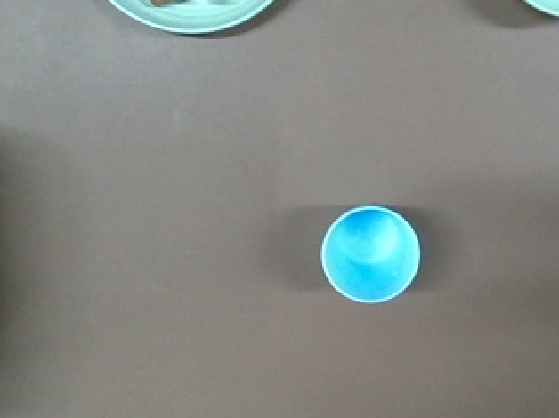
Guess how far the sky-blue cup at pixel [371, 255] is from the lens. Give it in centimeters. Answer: 61.1 cm
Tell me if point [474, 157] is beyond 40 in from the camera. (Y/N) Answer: N
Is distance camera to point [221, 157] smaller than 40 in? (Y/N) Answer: Y
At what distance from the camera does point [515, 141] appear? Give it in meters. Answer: 0.594 m
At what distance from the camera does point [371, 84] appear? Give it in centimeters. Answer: 59.9 cm
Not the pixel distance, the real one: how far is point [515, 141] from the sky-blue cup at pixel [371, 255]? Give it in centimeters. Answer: 16.4 cm
